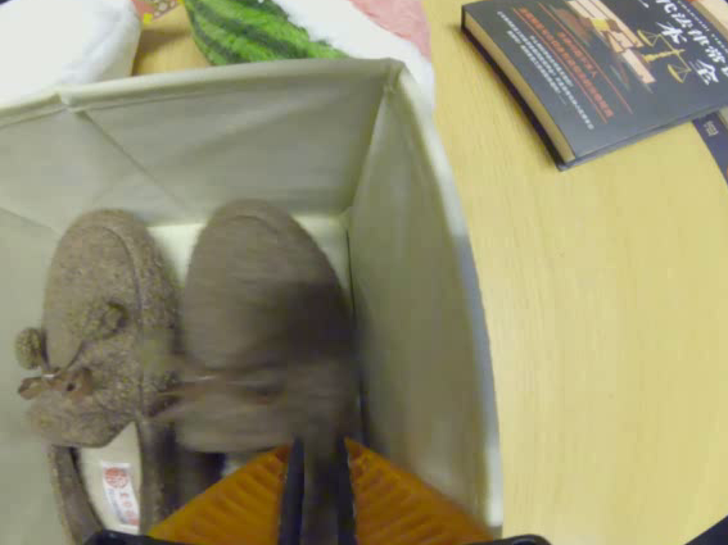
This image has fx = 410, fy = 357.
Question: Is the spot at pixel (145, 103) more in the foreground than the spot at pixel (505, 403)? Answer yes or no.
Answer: yes

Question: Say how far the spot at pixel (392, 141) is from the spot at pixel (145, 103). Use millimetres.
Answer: 73

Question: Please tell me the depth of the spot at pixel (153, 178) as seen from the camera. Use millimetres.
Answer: 153

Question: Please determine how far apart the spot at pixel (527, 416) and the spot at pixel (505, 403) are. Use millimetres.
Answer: 21

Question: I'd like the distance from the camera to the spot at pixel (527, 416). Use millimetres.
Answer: 245

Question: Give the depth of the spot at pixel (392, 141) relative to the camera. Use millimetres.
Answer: 114

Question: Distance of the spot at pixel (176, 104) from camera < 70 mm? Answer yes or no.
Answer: no

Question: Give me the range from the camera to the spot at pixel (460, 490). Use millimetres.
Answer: 90

